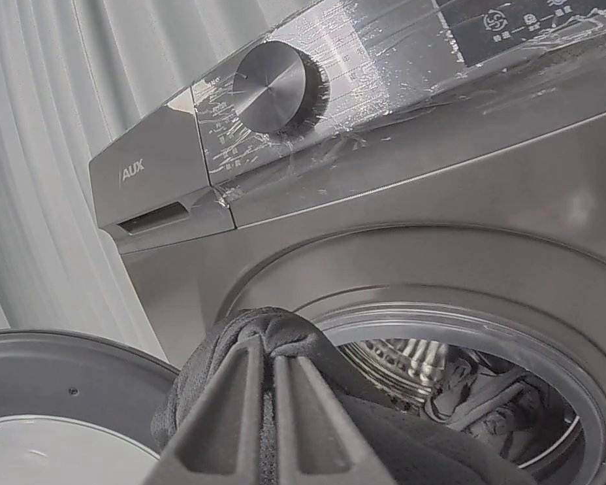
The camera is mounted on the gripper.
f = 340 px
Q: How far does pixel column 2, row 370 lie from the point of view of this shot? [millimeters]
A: 253 mm, roughly.
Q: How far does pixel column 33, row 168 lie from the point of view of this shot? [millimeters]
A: 1437 mm, roughly.
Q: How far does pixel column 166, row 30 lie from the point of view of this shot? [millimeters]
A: 780 mm, roughly.
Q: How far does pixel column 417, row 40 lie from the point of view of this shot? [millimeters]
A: 155 mm, roughly.
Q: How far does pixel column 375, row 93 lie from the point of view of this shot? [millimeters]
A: 173 mm, roughly.
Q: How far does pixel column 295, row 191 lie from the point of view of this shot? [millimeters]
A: 227 mm, roughly.
